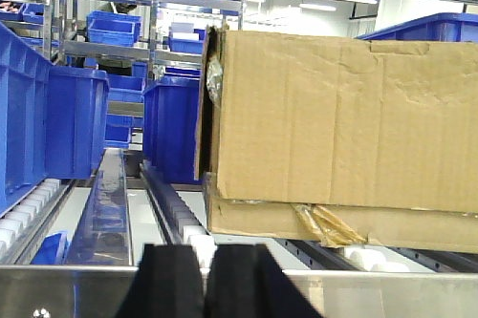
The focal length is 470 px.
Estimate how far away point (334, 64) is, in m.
0.43
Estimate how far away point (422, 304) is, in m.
0.28
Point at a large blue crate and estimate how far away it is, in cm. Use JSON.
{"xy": [77, 89], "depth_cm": 69.6}
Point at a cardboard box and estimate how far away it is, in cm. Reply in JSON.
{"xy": [386, 134], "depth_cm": 43.2}
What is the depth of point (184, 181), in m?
0.75
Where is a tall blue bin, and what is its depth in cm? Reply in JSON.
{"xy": [171, 97], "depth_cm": 73.4}
